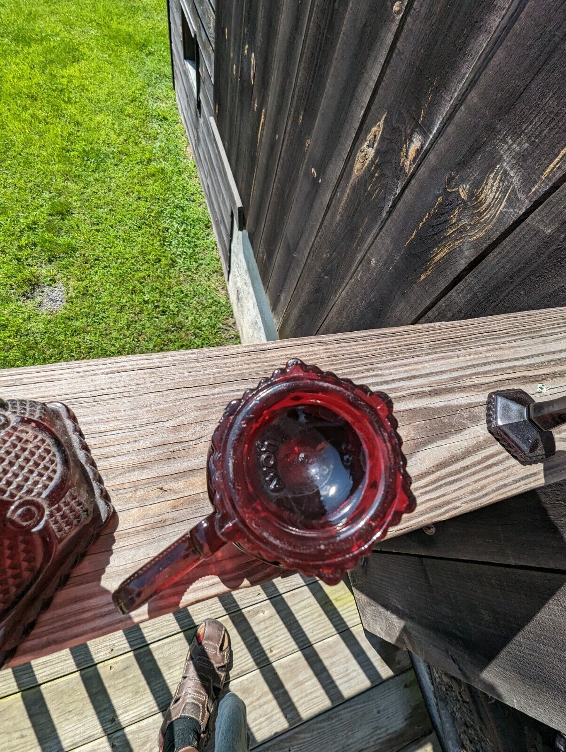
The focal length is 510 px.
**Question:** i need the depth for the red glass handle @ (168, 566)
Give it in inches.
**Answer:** About 8.6in

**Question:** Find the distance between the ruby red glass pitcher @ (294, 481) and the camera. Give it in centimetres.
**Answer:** About 25.2cm

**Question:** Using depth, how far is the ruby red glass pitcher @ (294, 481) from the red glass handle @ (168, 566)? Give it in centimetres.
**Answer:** About 7.1cm

